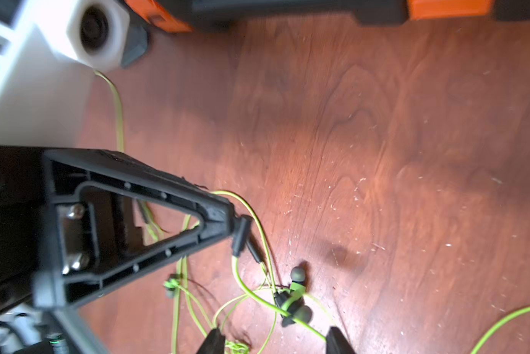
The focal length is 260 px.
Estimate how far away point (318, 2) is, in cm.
15.0
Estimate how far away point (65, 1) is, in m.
0.117
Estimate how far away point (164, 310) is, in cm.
30.4
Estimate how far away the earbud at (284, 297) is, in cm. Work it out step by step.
Physical span ≈ 2.5 cm
Edge pixels: (274, 299), (303, 294)
Span in the image = √((303 − 274)² + (299 − 294)²) = 29 px
Distance = focal length × physical span / span in the image = 260 × 2.5 / 29 = 22.4 cm
